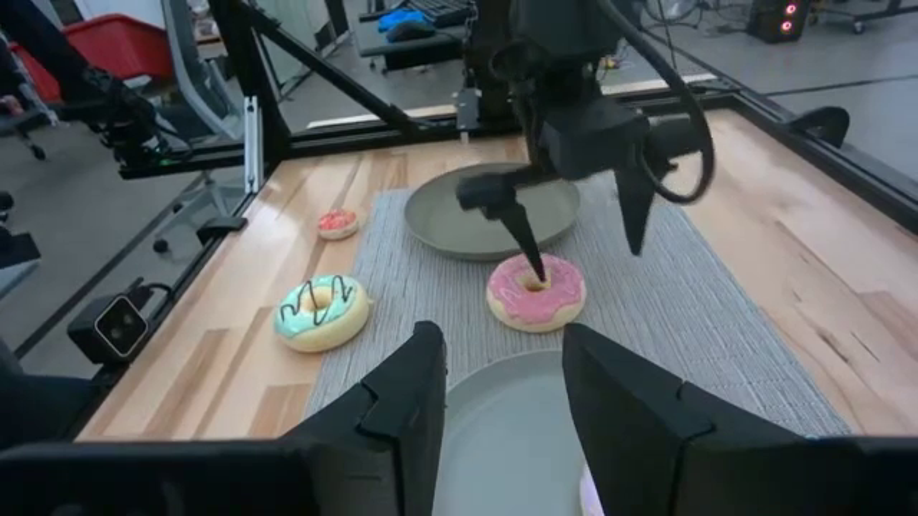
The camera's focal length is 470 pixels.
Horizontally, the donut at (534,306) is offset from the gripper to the right.
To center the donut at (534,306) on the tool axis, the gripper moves 48 mm right and 110 mm down.
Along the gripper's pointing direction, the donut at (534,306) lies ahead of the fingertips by 243 mm.
